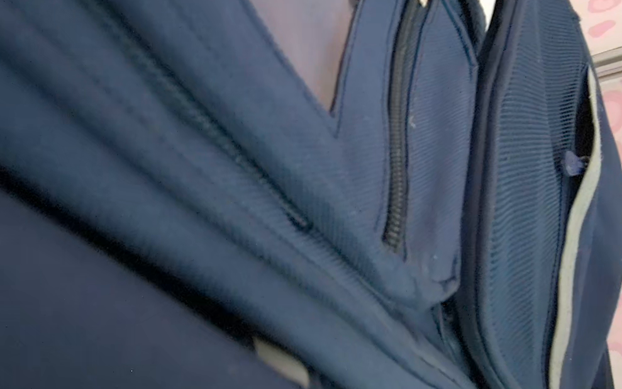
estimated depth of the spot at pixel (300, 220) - 77 millimeters
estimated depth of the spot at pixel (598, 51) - 662 millimeters
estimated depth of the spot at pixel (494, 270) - 133 millimeters
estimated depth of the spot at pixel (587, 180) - 192 millimeters
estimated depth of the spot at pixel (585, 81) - 217 millimeters
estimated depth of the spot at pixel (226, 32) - 69 millimeters
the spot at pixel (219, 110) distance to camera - 66 millimeters
